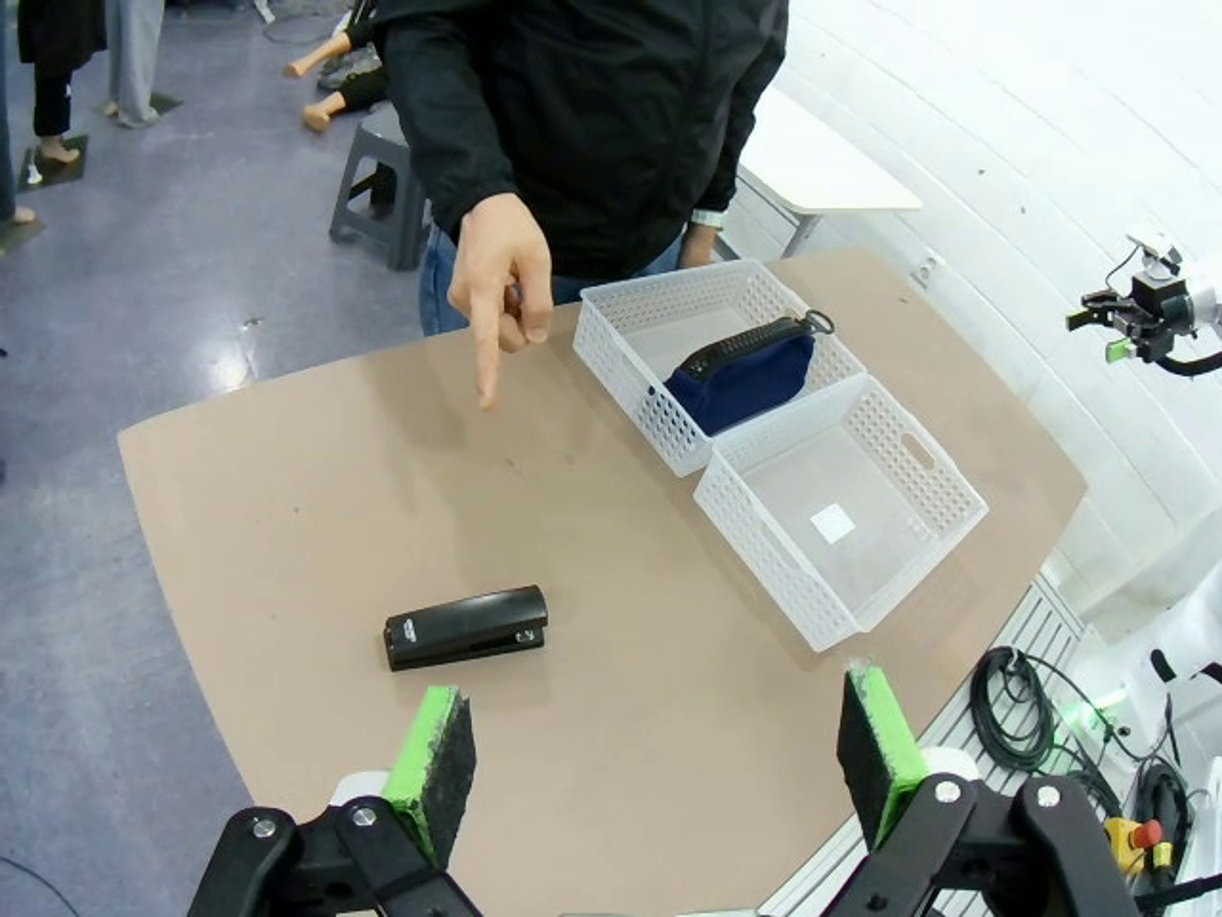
Q1. If the dark navy zip pouch were knocked directly away from the black stapler, would it slide toward the left or right edge of the picture?
A1. right

Q2. If a depth image from this camera shows near things brighter, would the black stapler appear brighter than the dark navy zip pouch?
A2. yes

Q3. Of the dark navy zip pouch or the black stapler, which one would someone be wrong to call the one on the right in this photo?
A3. the black stapler

Q4. Subtracting the camera distance of the dark navy zip pouch from that of the black stapler, is the result positive or negative?
A4. negative

Q5. If the picture were flipped upside down, would the dark navy zip pouch be below the black stapler?
A5. yes

